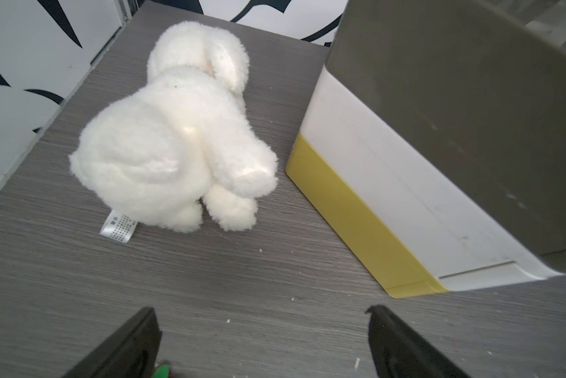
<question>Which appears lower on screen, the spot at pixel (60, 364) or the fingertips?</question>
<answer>the spot at pixel (60, 364)</answer>
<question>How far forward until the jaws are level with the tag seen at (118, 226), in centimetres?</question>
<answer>11.8</answer>
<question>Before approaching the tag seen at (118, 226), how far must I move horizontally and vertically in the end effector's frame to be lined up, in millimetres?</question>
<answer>137 left and 37 down</answer>
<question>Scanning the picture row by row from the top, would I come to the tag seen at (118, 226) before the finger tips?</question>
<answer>yes</answer>
